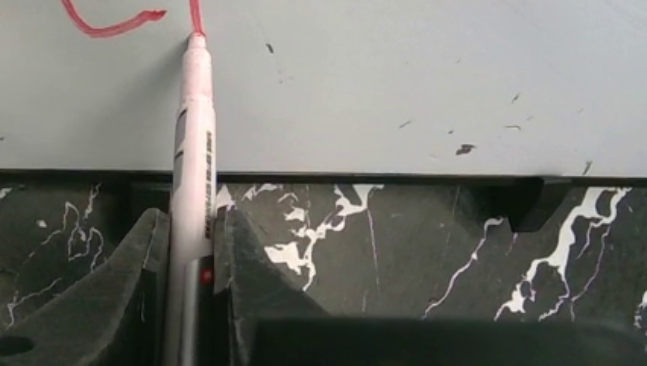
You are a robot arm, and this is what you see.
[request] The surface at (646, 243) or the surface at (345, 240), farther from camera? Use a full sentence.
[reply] Of the surface at (646, 243) and the surface at (345, 240), the one sitting further away is the surface at (646, 243).
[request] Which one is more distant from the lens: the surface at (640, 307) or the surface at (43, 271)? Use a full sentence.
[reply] Of the surface at (640, 307) and the surface at (43, 271), the camera is farther from the surface at (640, 307).
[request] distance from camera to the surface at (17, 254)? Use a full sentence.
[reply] From the lens, the surface at (17, 254) is about 22.9 centimeters away.
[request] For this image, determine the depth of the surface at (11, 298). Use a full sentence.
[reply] The camera is separated from the surface at (11, 298) by 22.7 centimeters.
